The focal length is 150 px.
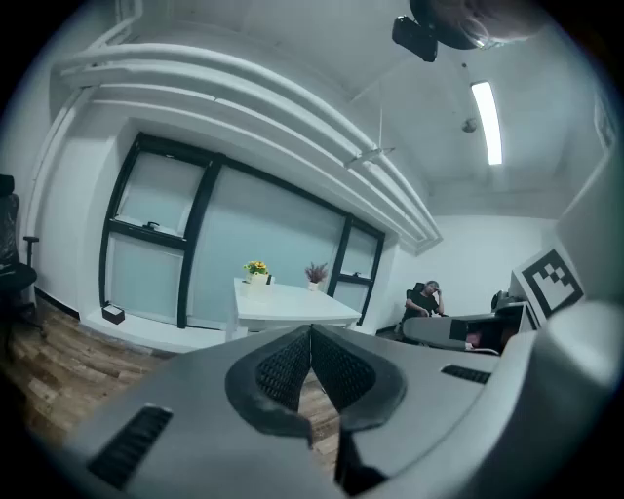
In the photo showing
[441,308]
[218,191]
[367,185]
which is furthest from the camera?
[441,308]

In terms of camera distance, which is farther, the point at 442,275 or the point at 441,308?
the point at 442,275

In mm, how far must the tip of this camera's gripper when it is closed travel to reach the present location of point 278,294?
935

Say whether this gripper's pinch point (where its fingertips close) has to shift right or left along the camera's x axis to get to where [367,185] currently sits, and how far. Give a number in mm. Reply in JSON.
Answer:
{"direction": "right", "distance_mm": 622}

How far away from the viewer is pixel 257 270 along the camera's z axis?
1.024 meters

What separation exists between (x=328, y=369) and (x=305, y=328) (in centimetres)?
3.3

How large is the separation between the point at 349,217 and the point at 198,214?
1.751 m

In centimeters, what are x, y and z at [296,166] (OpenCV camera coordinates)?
(-14.5, -79.0, 125.0)

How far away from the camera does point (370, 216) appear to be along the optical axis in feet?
6.246

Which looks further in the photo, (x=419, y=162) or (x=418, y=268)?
(x=418, y=268)

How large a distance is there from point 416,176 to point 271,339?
345.8 cm

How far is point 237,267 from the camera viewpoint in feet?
4.524

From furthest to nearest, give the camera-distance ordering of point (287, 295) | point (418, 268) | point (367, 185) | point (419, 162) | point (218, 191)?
point (418, 268)
point (419, 162)
point (367, 185)
point (218, 191)
point (287, 295)

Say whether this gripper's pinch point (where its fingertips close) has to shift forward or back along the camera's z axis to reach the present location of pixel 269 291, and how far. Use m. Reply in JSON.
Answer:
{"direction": "forward", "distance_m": 0.679}

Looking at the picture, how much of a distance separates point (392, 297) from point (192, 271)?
114.04 inches

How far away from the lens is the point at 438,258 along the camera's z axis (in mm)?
2398

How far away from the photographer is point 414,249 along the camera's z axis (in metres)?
2.743

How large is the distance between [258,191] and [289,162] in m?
0.446

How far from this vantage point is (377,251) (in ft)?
7.947

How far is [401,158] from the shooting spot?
204.6 centimetres

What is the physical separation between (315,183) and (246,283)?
1124 millimetres

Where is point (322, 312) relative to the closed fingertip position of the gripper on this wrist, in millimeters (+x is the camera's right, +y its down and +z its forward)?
(50, 315, 736)

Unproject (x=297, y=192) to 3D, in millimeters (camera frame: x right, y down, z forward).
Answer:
(-166, -667, 1598)

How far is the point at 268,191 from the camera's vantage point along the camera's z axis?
1.475 m

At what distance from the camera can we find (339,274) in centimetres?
199.6

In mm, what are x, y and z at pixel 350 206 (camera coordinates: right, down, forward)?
(463, -552, 1725)

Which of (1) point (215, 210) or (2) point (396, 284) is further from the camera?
(2) point (396, 284)
